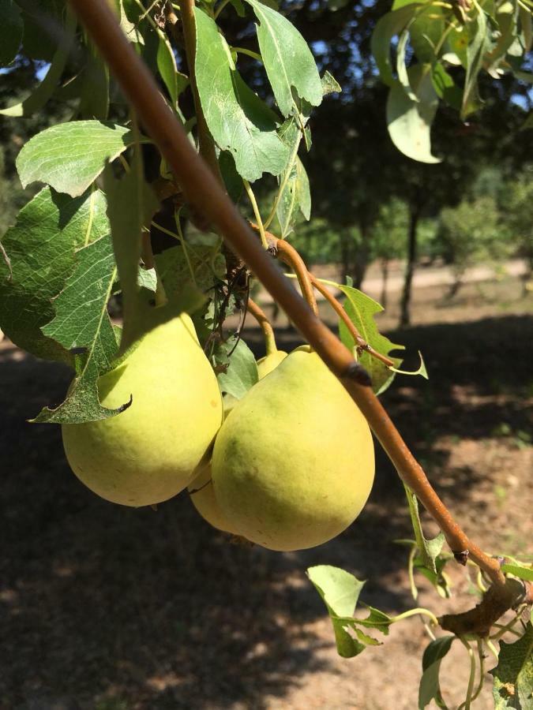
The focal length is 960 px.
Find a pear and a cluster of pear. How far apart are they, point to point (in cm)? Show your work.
Pear: at (294, 457), depth ≈ 46.1 cm
Cluster of pear: at (252, 452), depth ≈ 45.9 cm
Difference across the image ≈ 2.0 cm
Depth difference = 46.1 - 45.9 = 0.2 cm
Straight-line distance = sqrt(difference across the image^2 + depth difference^2) = sqrt(2.0^2 + 0.2^2) = 2.0 cm
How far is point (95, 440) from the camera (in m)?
0.45
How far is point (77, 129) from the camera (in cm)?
46.1
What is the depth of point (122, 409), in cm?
43.4
